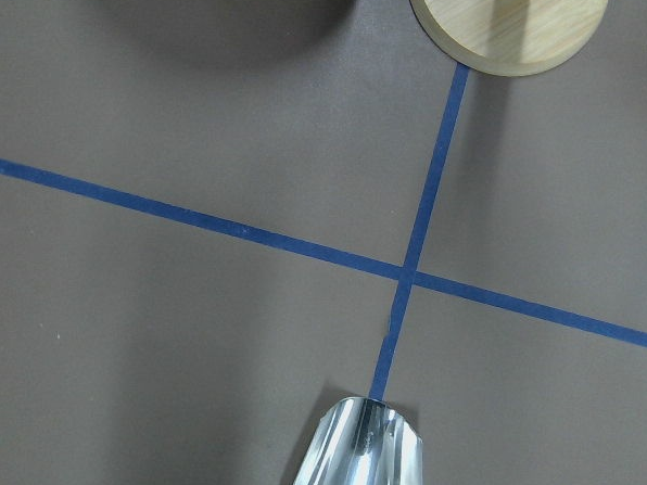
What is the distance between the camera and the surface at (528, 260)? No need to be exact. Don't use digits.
Thirty-six centimetres.
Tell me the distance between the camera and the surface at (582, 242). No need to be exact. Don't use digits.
Thirty-six centimetres.
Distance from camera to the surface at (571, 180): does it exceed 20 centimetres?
Yes.
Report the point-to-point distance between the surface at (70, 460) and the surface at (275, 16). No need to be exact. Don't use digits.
Thirty-four centimetres.
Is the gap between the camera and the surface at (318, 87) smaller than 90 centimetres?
Yes.
